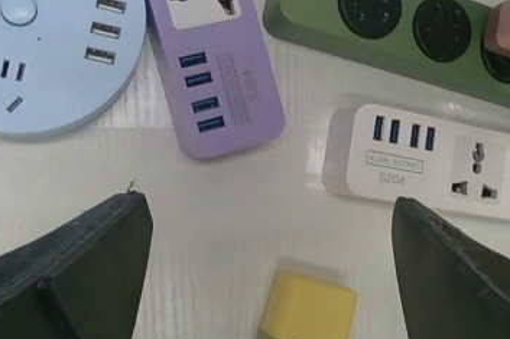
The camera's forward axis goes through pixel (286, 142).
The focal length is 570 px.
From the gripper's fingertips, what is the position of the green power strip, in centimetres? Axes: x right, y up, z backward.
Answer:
(3.0, 8.7, -14.0)
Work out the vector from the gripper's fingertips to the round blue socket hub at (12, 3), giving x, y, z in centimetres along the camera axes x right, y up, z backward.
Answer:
(-11.3, 7.6, -9.1)
